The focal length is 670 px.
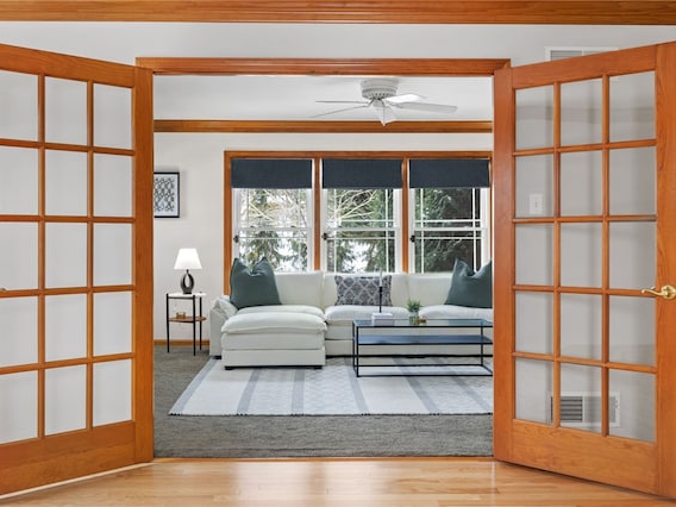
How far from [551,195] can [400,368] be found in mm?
3141

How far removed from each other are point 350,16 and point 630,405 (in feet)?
7.96

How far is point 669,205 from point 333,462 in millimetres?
2085

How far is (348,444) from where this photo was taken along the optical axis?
3.86m

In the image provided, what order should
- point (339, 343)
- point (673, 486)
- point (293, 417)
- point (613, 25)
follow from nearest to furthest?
1. point (673, 486)
2. point (613, 25)
3. point (293, 417)
4. point (339, 343)

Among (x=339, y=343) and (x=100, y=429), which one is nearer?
(x=100, y=429)

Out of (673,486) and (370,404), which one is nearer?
(673,486)

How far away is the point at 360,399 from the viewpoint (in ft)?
16.4

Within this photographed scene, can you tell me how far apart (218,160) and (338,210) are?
59.6 inches

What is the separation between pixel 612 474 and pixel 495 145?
1.72 m

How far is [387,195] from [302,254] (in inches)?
48.0

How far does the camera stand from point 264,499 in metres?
3.04

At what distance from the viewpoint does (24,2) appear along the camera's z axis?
11.4ft

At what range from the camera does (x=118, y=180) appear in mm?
3399

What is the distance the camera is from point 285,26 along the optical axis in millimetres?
3642

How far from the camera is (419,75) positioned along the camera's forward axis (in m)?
3.71

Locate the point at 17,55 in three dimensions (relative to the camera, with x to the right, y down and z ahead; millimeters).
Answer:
(-1468, -907, 3052)

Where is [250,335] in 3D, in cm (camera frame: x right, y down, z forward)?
(-80, 75, 617)

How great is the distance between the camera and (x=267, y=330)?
20.2 feet

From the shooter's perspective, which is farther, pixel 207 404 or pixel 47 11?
pixel 207 404

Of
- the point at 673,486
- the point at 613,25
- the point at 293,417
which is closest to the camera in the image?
the point at 673,486

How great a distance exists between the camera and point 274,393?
5.21m

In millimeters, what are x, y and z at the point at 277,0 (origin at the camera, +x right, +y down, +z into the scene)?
(-317, -1332, 3537)
